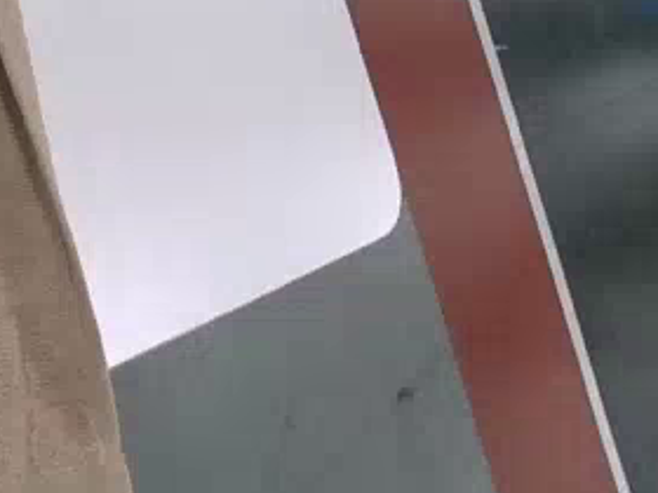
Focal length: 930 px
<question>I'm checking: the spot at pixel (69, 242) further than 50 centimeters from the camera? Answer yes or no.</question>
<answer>no</answer>
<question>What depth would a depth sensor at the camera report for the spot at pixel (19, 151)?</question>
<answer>The spot at pixel (19, 151) appears at a camera distance of 32.4 centimeters.</answer>
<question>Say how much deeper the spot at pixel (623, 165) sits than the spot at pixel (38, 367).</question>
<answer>With the spot at pixel (38, 367) set to zero depth, the spot at pixel (623, 165) sits at 379.5 centimeters.</answer>
